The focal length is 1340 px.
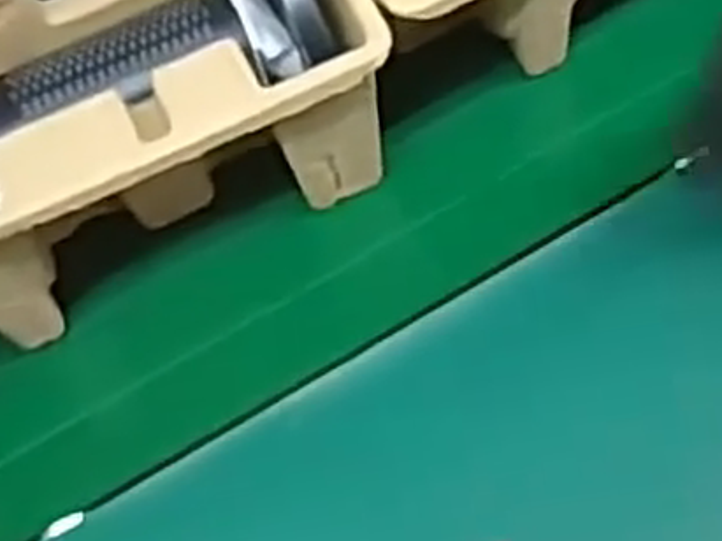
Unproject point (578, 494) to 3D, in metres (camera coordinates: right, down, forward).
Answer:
(0.095, 0.096, 0.589)

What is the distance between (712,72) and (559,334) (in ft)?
0.430

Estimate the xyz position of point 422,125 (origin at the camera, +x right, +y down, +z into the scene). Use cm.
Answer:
(2.6, -6.2, 57.3)

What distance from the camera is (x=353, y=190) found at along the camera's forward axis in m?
0.547

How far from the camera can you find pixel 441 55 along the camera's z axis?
568 millimetres

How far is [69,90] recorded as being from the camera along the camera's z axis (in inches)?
19.62

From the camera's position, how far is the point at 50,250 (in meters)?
0.546

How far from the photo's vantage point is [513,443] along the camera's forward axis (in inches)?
23.43

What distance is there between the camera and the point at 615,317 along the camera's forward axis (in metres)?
0.585

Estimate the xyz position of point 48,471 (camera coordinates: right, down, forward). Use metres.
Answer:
(-0.125, 0.080, 0.563)

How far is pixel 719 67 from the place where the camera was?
0.554m

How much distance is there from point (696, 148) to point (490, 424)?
0.150 m

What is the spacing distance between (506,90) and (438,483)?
0.571 ft

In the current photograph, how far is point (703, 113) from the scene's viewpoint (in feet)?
1.836

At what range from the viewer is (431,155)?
577 mm

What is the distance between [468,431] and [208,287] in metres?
0.130

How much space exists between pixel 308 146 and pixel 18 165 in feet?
0.360

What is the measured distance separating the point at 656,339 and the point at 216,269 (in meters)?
0.191
